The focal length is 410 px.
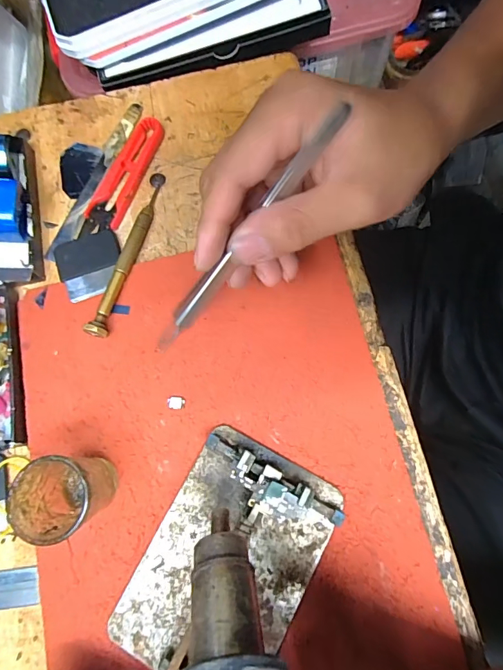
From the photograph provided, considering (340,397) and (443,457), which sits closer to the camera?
(340,397)

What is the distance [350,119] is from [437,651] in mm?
253

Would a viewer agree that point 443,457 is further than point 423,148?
Yes

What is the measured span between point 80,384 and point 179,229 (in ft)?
0.379

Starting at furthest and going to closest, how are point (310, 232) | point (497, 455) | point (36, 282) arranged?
point (497, 455) > point (36, 282) > point (310, 232)

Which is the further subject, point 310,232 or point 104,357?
point 104,357

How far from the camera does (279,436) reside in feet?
0.765

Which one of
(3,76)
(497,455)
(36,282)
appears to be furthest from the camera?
(3,76)

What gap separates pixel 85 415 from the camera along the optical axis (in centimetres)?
24.2

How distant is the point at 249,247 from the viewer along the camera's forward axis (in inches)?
7.28

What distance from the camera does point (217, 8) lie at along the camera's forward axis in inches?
11.11

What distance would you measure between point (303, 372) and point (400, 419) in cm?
6.1

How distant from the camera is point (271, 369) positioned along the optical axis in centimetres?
24.2

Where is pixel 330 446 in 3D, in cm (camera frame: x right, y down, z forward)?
(4.4, 6.2, 23.0)

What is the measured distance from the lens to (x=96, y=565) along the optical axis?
0.223 meters

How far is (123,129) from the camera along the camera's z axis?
0.931 ft

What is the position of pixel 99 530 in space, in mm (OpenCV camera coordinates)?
(-82, 106, 227)

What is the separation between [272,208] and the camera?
0.182 m

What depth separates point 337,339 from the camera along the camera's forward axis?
0.244m

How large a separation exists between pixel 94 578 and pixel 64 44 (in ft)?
1.108

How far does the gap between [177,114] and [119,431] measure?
221mm

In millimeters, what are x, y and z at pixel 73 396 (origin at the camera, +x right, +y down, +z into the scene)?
(-105, 36, 245)

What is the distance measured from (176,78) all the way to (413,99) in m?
0.187
